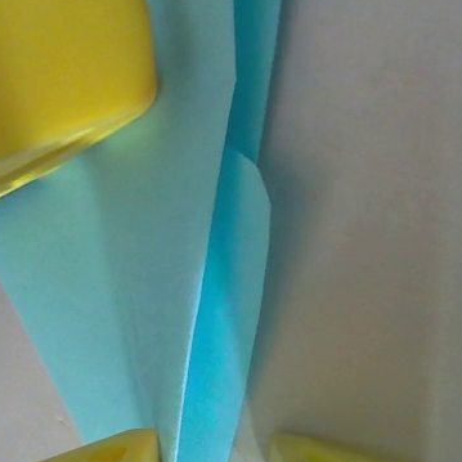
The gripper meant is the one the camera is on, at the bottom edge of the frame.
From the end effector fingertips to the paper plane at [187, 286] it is 3 centimetres.
